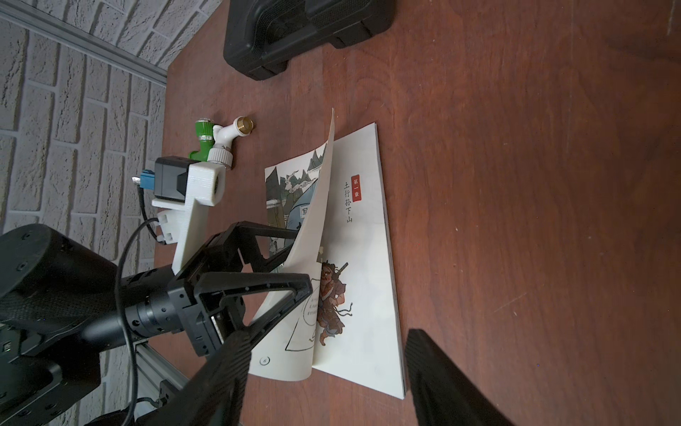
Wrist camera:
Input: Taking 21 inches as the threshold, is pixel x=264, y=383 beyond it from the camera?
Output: no
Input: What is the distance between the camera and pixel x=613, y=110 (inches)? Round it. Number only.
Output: 6
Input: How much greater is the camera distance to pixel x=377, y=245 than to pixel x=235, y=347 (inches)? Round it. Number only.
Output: 6
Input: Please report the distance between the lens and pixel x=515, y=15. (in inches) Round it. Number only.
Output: 7
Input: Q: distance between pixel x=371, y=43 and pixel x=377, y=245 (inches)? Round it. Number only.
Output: 8
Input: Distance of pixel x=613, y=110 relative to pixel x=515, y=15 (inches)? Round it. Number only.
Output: 4
